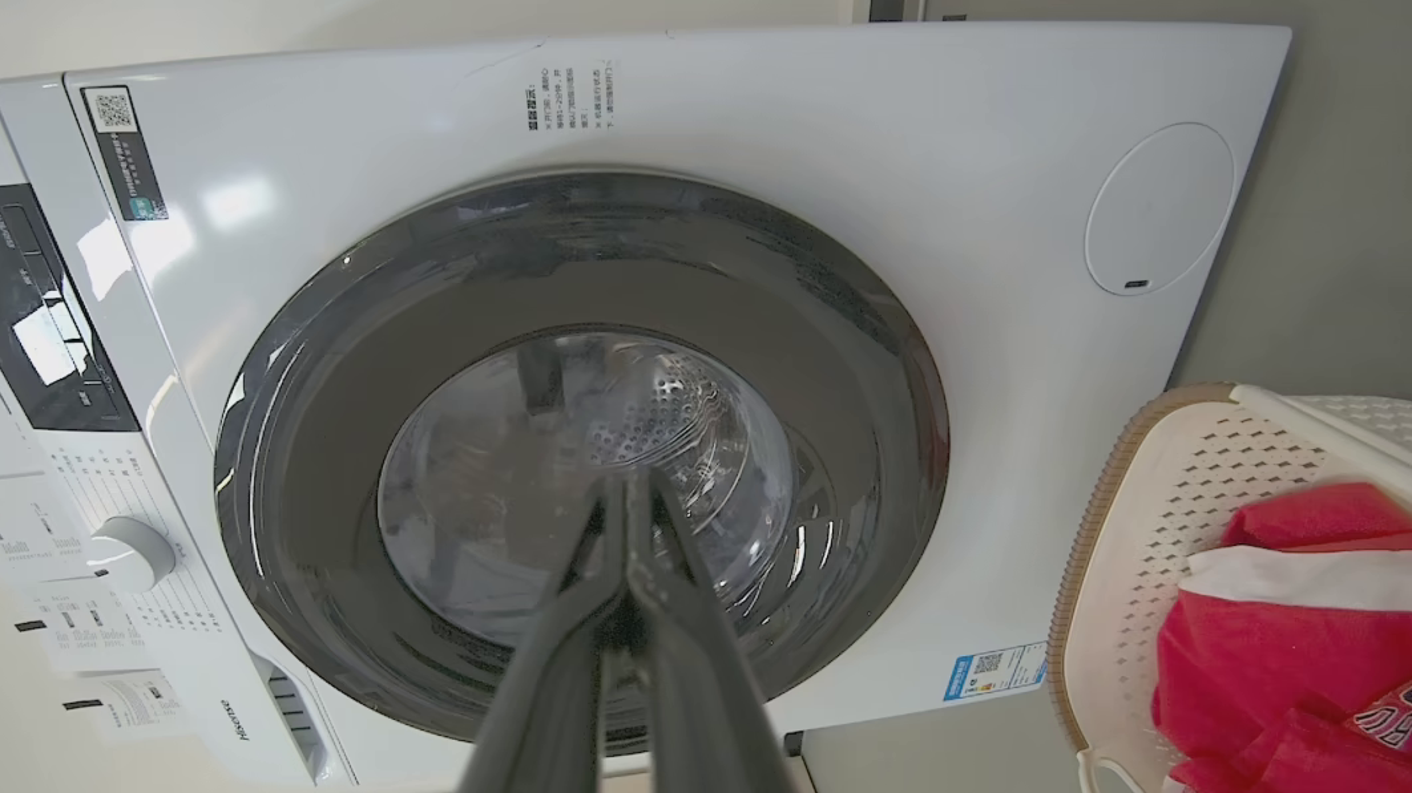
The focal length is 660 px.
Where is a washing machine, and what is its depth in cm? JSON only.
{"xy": [376, 287], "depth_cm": 33.7}
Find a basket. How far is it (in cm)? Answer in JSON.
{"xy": [1222, 446], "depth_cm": 35.9}
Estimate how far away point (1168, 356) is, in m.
0.433
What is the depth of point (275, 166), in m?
0.331
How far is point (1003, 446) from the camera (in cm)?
45.8
